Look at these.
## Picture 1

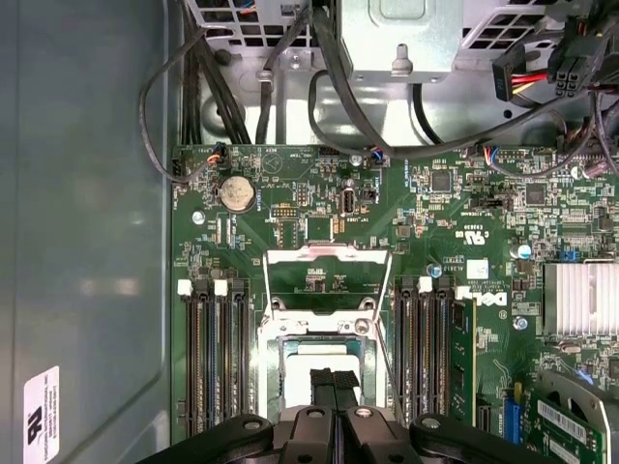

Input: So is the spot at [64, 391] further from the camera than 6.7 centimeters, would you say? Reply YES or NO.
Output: YES
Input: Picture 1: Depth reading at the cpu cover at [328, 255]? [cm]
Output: 23
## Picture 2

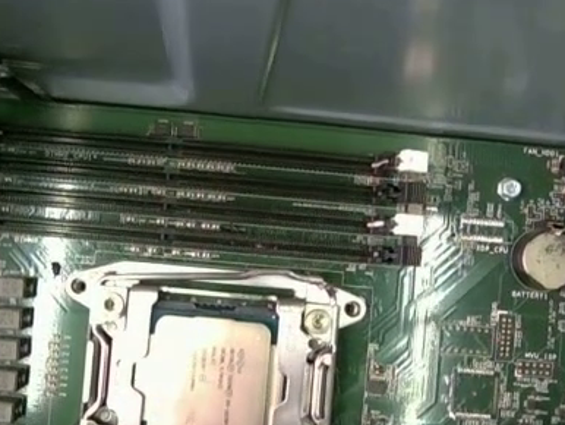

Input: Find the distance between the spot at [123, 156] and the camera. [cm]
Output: 20
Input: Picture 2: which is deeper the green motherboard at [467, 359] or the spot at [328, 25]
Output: green motherboard at [467, 359]
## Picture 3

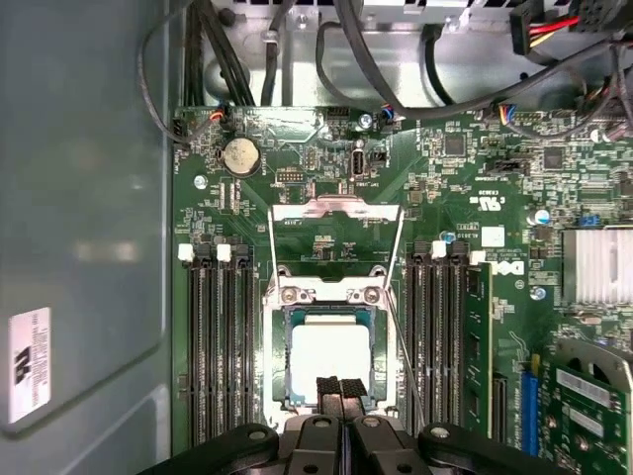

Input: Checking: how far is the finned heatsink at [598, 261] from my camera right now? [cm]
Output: 22
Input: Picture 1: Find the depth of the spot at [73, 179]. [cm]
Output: 14
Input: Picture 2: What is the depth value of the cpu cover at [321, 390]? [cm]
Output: 19
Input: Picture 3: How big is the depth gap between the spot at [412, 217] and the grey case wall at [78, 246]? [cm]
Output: 9
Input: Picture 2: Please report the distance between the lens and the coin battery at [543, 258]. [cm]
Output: 20
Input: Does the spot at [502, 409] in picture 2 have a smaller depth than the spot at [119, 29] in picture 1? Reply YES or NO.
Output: NO
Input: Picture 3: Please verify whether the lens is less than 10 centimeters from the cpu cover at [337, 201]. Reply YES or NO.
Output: NO
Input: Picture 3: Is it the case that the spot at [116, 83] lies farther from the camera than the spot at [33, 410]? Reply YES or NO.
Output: YES
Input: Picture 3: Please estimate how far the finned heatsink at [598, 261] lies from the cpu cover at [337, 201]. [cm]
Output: 15
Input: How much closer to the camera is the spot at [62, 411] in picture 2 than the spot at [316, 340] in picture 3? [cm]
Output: 3
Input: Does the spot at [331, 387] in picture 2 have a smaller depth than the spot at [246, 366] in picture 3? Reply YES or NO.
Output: YES
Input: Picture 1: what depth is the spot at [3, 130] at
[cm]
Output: 11
